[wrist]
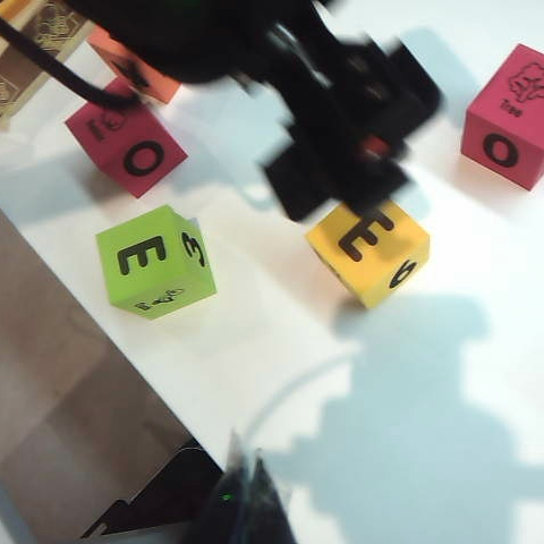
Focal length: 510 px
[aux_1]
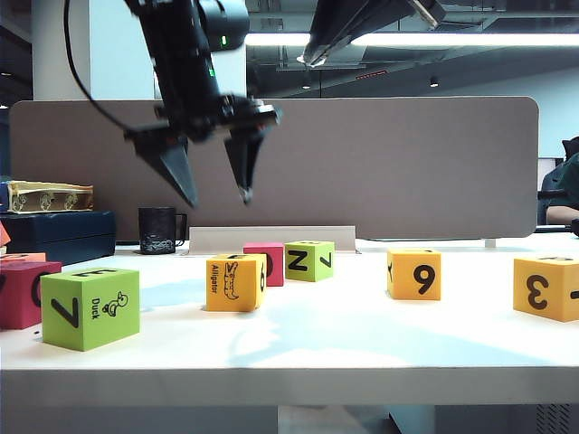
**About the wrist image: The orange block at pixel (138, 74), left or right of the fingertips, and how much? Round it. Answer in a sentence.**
It comes to 0.11m left.

